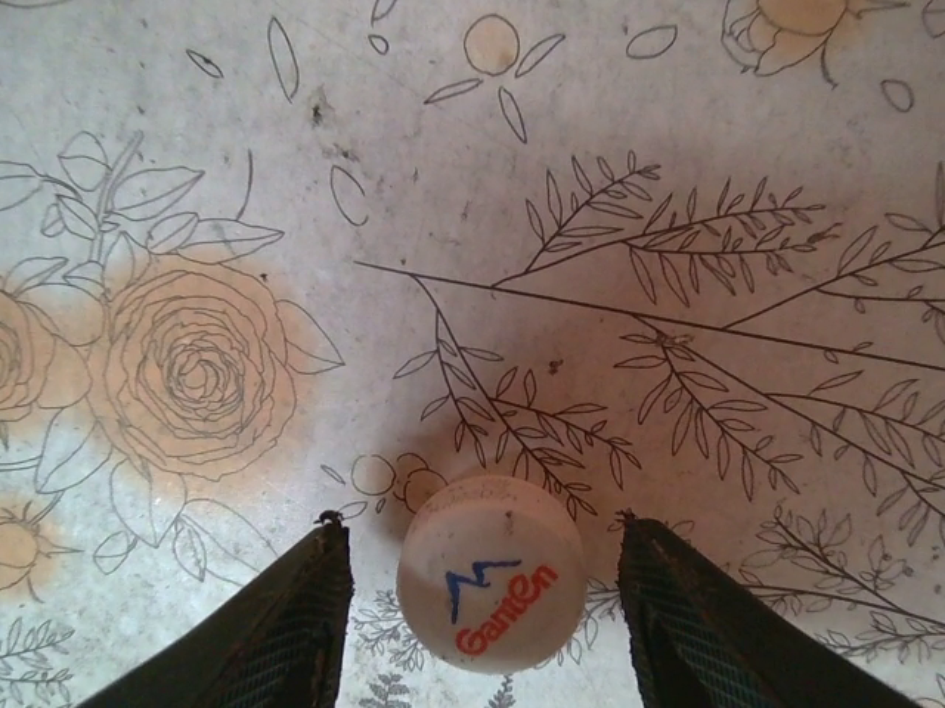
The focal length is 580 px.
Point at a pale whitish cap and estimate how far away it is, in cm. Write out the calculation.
Pixel: (490, 574)
Edges: (491, 477), (491, 671)
Size in pixels = 671 - 477 = 194 px
True size ≈ 3.2 cm
Depth = focal length · true size / size in pixels = 580 · 3.2 / 194 = 9.6 cm
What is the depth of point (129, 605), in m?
0.113
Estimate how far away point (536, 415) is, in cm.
10.2
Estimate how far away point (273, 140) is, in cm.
9.8
